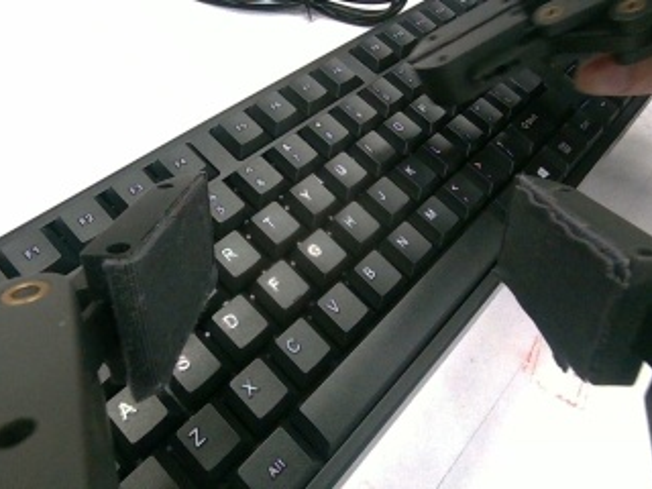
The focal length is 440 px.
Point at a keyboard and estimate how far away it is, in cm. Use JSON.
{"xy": [359, 174], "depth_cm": 17.5}
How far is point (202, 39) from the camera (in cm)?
22.7
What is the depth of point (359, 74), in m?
0.208
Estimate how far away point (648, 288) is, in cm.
7.4
